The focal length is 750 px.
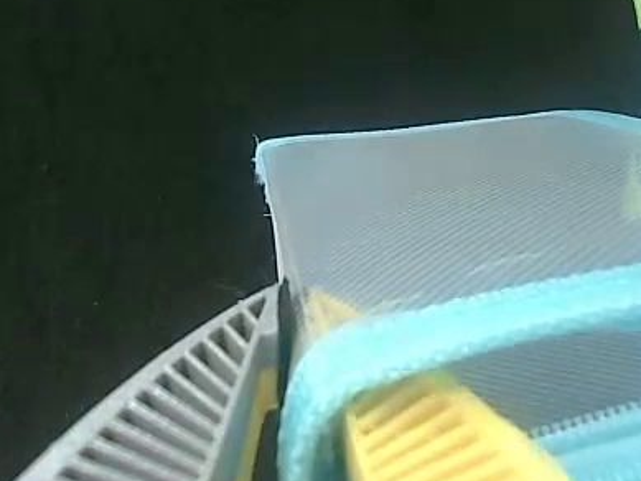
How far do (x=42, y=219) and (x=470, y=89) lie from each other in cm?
18.0

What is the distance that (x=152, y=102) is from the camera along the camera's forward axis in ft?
1.021

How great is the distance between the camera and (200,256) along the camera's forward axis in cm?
29.7

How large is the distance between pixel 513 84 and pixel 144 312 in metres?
0.174

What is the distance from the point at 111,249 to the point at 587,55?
0.689ft

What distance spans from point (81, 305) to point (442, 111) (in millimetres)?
162

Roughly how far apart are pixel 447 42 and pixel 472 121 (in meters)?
0.039

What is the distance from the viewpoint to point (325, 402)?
0.103m

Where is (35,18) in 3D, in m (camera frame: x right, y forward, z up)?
(-0.120, 0.320, 0.094)

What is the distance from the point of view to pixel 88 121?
12.25 inches

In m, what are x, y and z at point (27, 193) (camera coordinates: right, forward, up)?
(-0.116, 0.306, 0.019)

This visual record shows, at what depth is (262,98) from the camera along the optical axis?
31.0 cm

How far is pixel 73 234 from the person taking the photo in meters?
0.302

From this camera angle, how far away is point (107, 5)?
320 millimetres

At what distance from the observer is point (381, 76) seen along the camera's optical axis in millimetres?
309

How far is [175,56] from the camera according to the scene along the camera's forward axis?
314 mm

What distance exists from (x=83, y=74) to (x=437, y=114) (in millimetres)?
148

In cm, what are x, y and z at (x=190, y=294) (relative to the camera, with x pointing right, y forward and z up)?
(-5.0, 29.4, -2.0)
